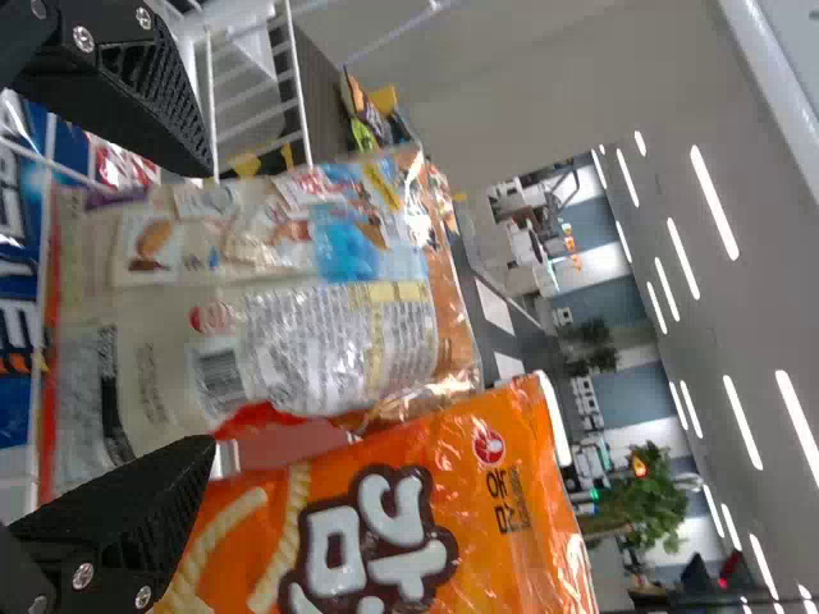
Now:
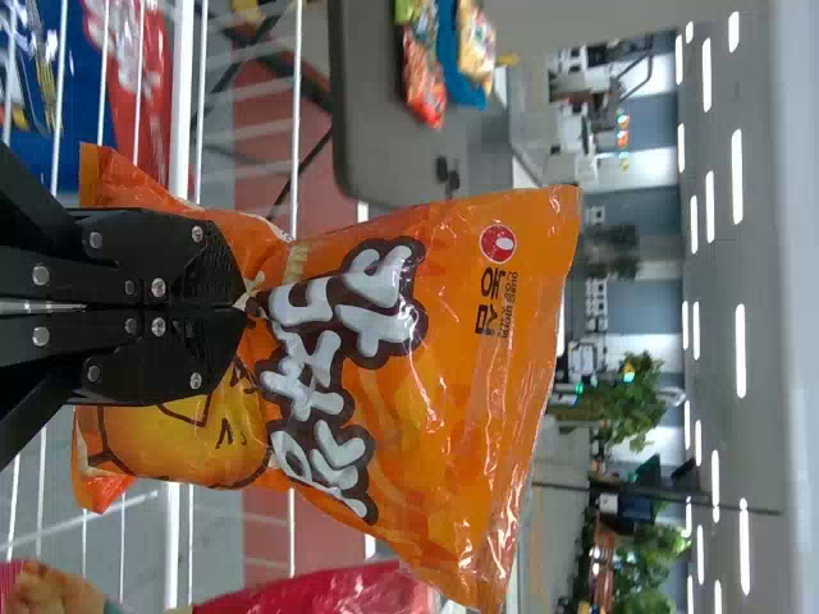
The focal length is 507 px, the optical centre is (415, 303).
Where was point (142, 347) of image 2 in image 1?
moved
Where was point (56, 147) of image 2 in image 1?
hidden
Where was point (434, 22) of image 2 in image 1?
hidden
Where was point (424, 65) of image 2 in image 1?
hidden
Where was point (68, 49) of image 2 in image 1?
hidden
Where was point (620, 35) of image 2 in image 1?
[553, 160]
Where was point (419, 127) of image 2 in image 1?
hidden
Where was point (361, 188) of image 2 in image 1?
hidden
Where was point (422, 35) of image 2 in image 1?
hidden
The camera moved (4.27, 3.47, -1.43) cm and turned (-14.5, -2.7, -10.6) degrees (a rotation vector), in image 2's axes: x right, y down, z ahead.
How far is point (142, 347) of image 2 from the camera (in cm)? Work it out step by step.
In image 1: it moved, so can't triangulate
Estimated depth: about 13.0 cm
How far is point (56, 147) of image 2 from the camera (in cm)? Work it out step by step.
In image 1: hidden, so can't triangulate
Estimated depth: about 30.3 cm
